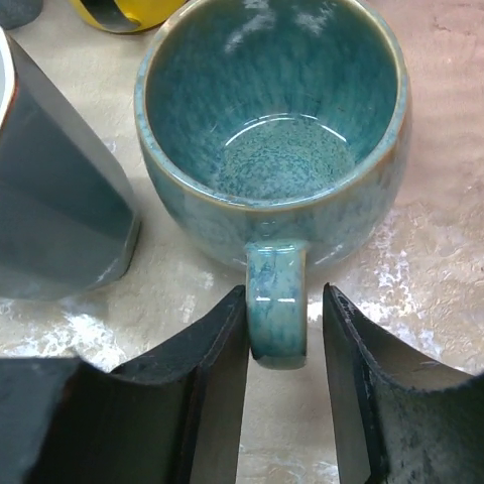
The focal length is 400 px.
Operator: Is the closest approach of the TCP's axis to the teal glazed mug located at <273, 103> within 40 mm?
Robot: Yes.
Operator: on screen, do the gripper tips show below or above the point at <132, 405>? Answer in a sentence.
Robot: In the image, the gripper tips are above the point at <132, 405>.
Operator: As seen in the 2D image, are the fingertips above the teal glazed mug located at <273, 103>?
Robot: No.
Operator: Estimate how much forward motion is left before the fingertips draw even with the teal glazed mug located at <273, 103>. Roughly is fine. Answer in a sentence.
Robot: Projected onto the approach axis, the distance from the fingertips to the teal glazed mug located at <273, 103> comes to 100 mm.
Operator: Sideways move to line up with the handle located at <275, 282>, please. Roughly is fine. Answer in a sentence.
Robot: In the left-right direction, the handle located at <275, 282> is displaced from the claw by 3 mm to the left.
